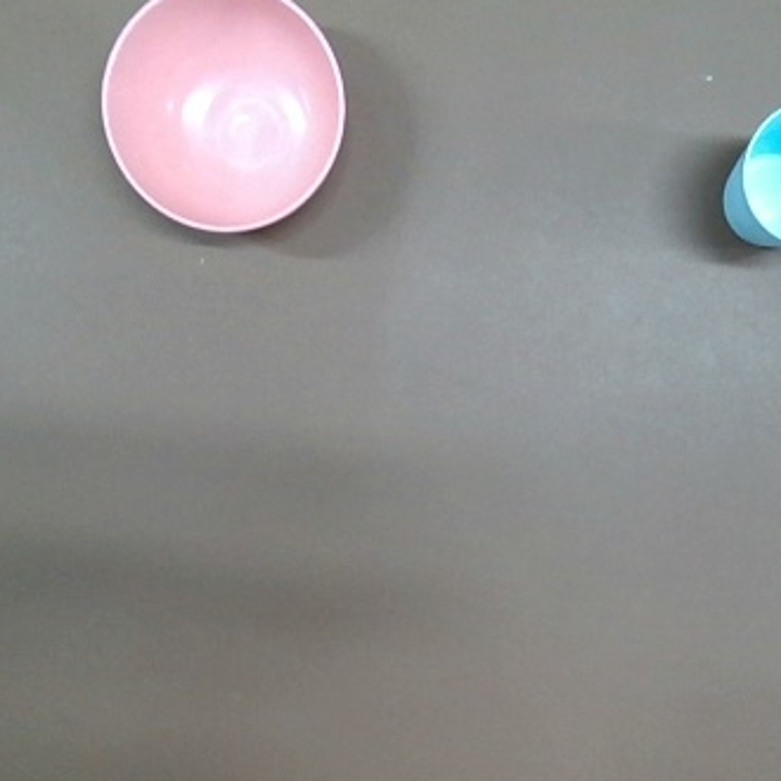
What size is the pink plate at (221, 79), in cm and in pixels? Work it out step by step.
Physical size ≈ 13.3 cm
Edge pixels: (135, 15), (312, 193)
Size in pixels = √((312 − 135)² + (193 − 15)²) = 251 px
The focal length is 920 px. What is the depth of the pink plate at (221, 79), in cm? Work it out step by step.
Depth = focal length × physical size ÷ size in pixels = 920 × 13.3 ÷ 251 = 48.7 cm
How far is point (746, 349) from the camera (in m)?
0.57
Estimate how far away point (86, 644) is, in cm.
60.9
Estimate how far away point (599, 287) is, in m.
0.57
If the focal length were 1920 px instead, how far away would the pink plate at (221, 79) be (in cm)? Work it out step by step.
Depth = focal length × physical size ÷ size in pixels = 1920 × 13.3 ÷ 251 = 101.7 cm
